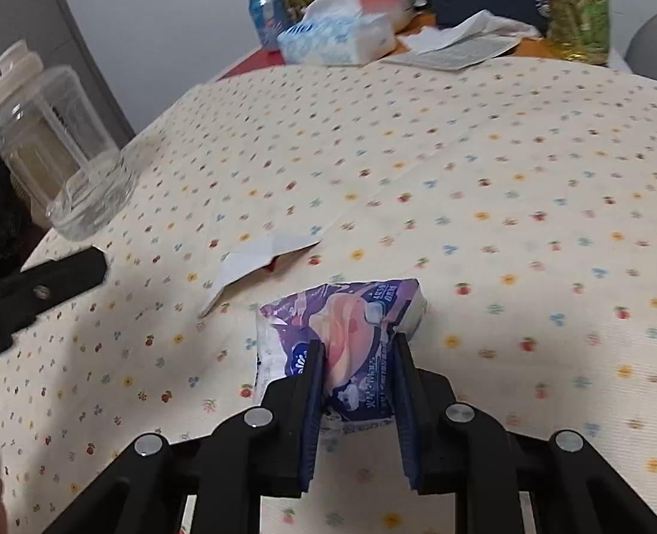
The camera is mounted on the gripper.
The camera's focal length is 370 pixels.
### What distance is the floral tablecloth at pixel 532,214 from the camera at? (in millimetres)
197 mm

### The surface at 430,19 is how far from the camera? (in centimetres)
49.1 cm

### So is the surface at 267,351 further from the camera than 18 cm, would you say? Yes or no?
no

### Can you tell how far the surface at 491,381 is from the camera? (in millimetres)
148 mm

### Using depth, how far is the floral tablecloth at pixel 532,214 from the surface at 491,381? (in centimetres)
11.0 cm

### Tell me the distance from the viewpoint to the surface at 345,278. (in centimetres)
20.8 cm

